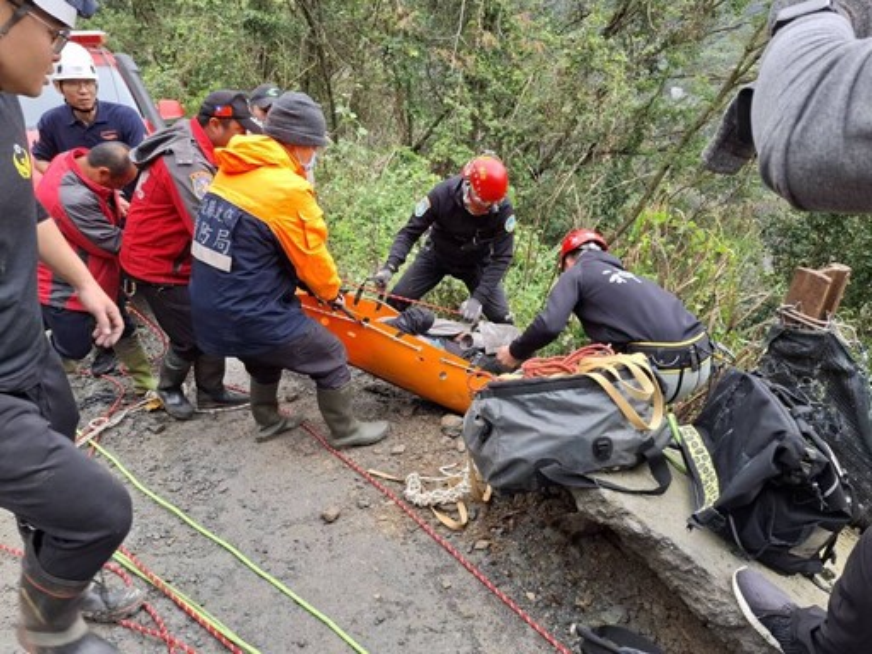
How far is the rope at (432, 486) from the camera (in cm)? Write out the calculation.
Edge pixels: (402, 494), (469, 482)
Real size ≈ 36.1 cm
Size in pixels = √((469 - 402)² + (494 - 482)²) = 68 px
Focal length ≈ 630 px
Depth = focal length · real size / size in pixels = 630 · 36.1 / 68 = 334.5 cm
